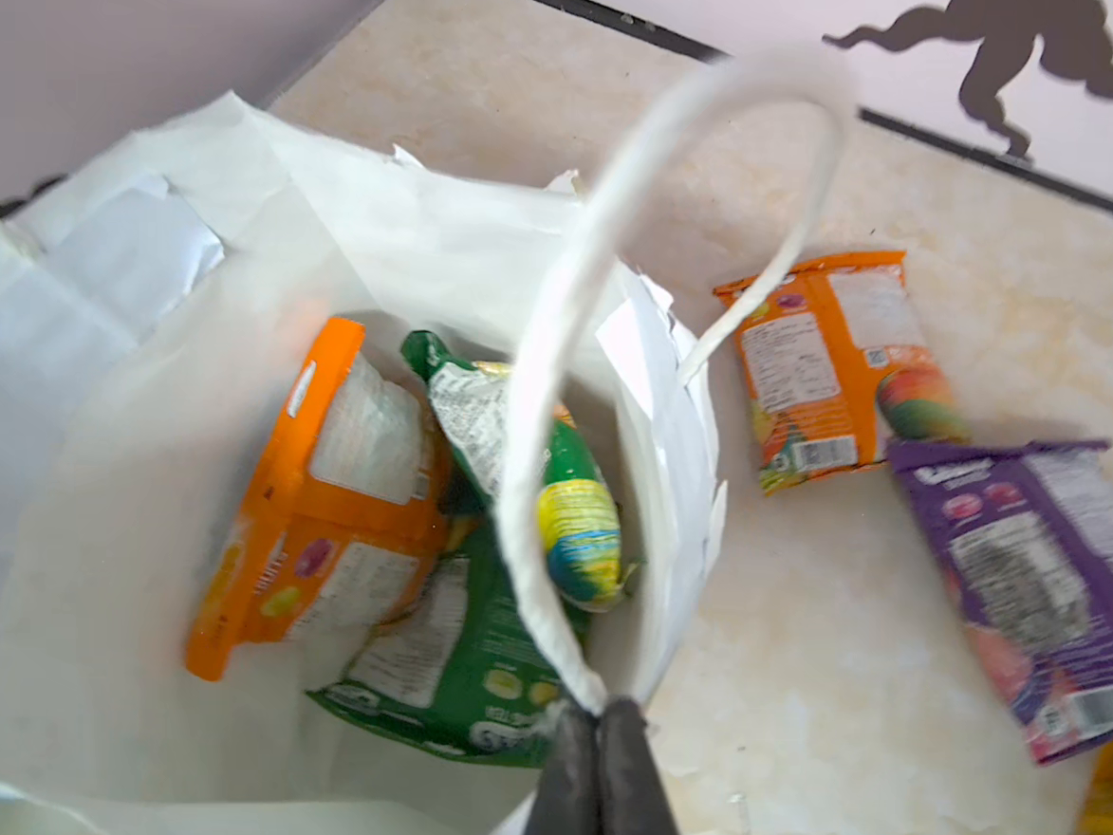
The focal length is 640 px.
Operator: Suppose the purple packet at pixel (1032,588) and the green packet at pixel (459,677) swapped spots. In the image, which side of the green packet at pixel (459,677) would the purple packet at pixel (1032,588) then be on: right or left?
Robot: Left
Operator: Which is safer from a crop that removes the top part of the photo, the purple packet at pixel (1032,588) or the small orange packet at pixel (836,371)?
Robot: The purple packet
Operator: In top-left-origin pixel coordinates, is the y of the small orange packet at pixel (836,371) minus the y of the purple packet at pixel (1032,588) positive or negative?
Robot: Negative
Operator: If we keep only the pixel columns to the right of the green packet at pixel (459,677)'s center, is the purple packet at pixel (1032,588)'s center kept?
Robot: Yes
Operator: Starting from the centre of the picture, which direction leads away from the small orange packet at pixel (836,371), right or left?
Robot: Left
